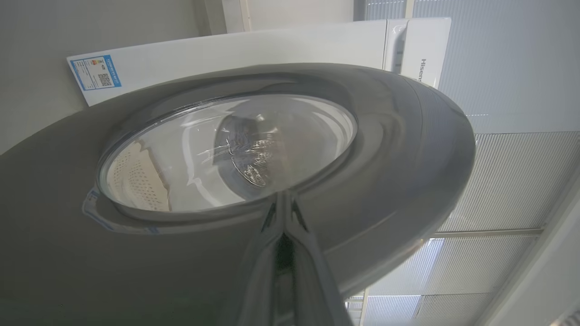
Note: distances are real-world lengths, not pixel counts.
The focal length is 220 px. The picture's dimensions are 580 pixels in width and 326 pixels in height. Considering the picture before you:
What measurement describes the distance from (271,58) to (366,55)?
0.181 meters

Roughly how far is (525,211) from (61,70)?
195.6 centimetres

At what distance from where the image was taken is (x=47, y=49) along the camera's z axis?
425 millimetres

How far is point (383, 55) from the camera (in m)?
0.411

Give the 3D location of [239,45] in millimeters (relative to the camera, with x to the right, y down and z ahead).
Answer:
(-101, -220, 435)

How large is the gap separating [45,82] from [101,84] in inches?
3.87

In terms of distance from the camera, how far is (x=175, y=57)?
1.497 feet

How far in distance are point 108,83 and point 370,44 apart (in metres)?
0.576

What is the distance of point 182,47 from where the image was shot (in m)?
0.445

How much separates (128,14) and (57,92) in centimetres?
31.9

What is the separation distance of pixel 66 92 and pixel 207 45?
0.342 metres

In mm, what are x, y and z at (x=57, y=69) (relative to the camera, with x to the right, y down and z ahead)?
(-501, -188, 446)

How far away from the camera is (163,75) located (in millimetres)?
476

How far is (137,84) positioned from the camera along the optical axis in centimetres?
49.1

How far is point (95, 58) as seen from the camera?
469mm

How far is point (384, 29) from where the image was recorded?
15.40 inches

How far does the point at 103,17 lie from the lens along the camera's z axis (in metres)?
0.542

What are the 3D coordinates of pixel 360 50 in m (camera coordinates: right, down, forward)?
(0.130, -0.199, 0.411)
